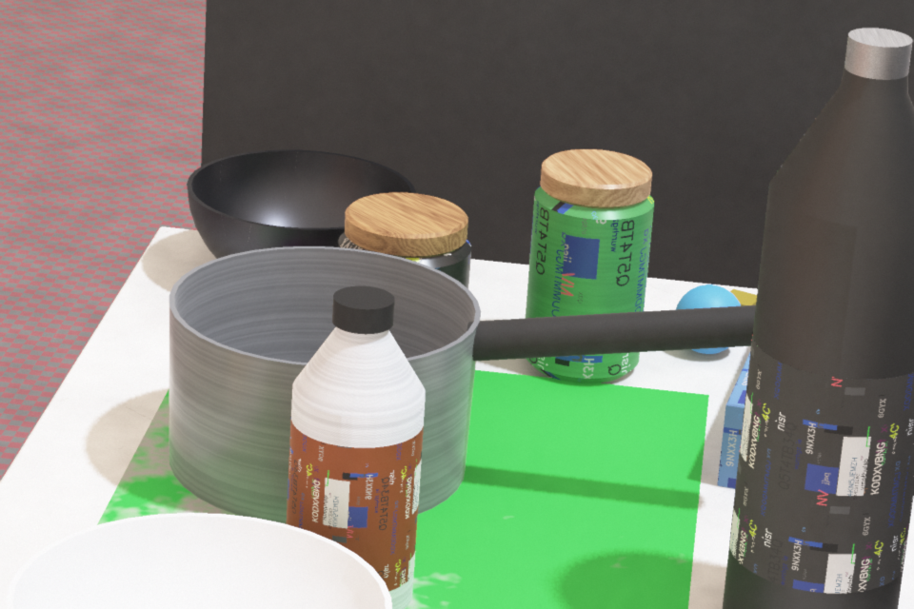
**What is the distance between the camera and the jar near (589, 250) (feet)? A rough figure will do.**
Maybe 6 ft.

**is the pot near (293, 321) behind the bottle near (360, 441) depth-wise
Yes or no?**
yes

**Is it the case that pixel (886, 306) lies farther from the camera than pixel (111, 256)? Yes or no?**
no

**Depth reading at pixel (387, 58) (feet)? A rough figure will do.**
Estimated at 7 ft.

